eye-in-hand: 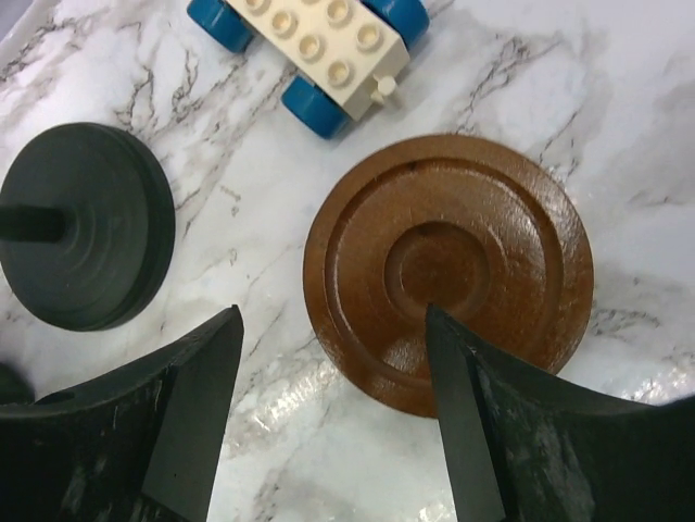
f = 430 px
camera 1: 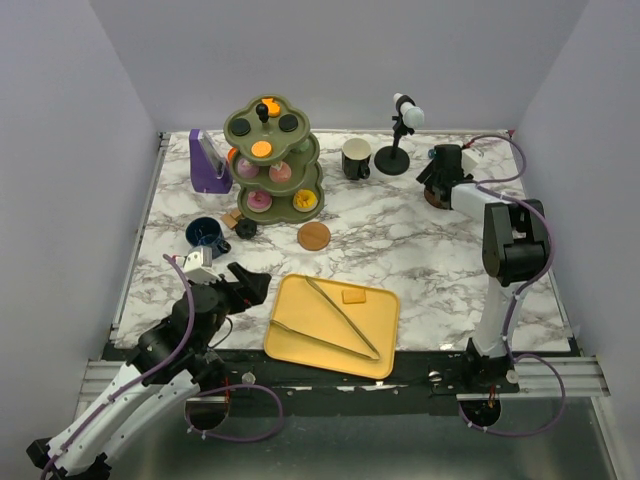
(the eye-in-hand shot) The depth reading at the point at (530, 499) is 6.6 cm.
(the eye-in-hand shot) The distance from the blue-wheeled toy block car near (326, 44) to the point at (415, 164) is 5.6 cm.
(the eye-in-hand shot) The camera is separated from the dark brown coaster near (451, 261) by 16.5 cm.
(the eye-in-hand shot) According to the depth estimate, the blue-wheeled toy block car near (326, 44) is 15.9 cm from the camera.
